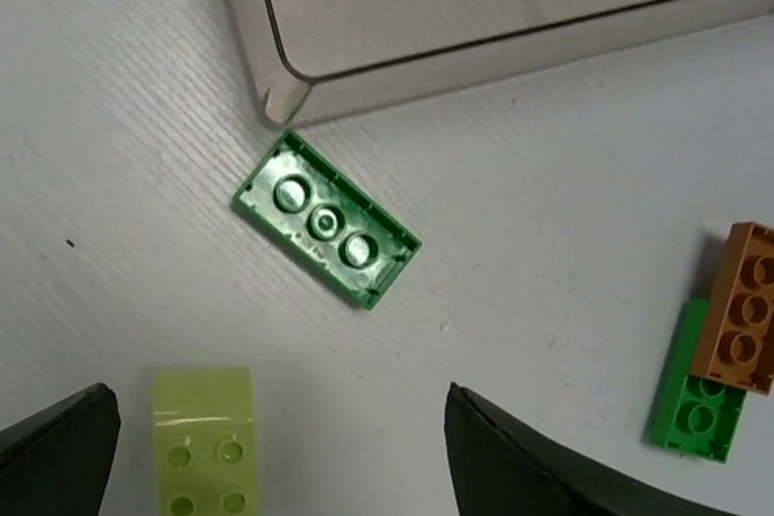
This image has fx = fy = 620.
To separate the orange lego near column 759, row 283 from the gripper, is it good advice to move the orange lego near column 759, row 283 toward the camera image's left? no
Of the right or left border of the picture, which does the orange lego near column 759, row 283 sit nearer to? right
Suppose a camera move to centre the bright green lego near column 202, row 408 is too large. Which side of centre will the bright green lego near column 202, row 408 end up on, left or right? right
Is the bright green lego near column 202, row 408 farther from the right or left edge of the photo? right
